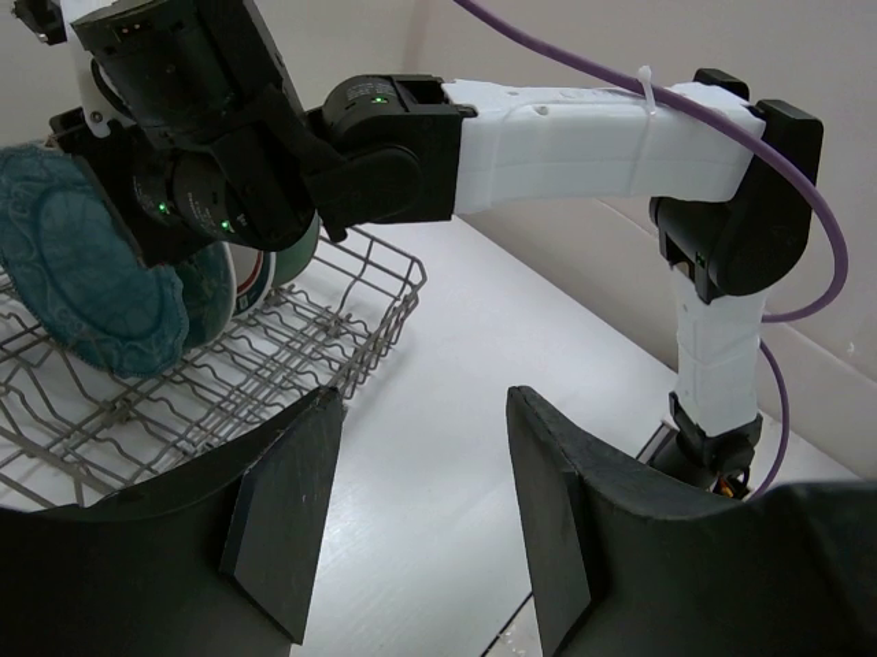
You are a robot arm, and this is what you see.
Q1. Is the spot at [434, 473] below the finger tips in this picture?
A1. yes

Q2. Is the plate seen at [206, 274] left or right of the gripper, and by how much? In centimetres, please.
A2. 19.1 cm left

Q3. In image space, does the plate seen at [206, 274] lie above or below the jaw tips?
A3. above

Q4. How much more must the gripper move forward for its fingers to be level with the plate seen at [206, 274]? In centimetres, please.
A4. 24.1 cm

